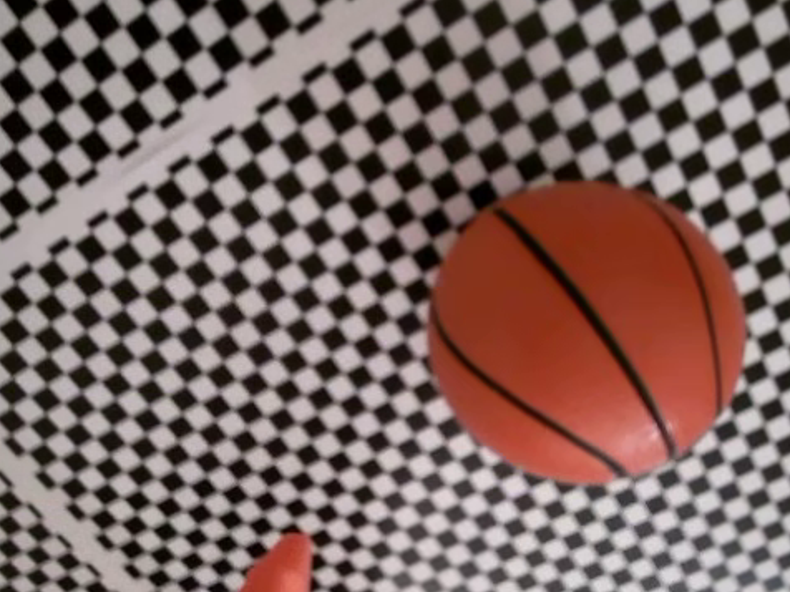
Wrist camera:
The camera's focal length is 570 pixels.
If I'm looking through this camera, how far away is the ball, in cm? Roughly is fine. Tell me briefly.
Answer:
Somewhere near 10 cm.
The ball: how wide, in cm? Roughly is fine. Tell me briefly.
Answer:
6 cm or so.
